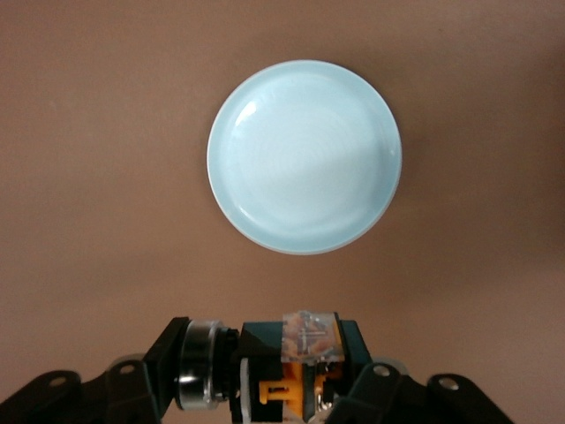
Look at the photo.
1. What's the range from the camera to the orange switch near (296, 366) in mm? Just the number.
122
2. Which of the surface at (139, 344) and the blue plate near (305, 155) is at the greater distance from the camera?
surface at (139, 344)
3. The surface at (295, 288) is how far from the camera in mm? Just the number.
395
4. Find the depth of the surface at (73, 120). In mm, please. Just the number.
330
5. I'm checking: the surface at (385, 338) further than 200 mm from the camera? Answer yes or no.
Yes.
